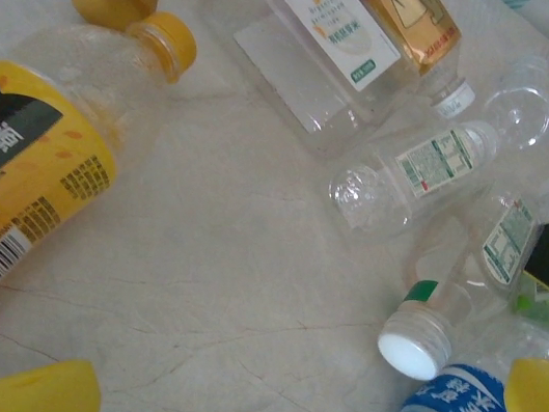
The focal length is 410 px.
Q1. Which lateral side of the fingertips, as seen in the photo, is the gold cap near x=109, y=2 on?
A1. left

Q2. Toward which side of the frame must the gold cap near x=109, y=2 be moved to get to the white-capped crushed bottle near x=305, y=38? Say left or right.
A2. right

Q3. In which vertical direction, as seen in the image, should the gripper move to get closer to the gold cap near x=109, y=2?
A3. up

